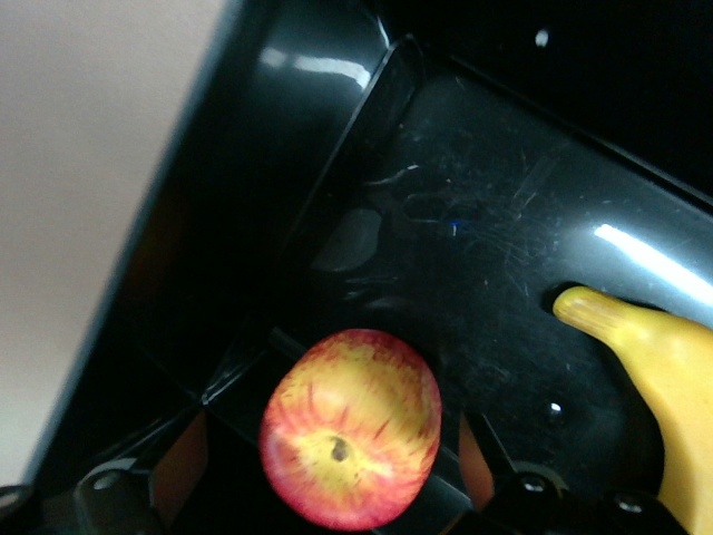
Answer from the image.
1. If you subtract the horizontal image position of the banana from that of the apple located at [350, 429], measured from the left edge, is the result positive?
no
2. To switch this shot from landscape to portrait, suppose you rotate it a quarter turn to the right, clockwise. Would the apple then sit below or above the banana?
above
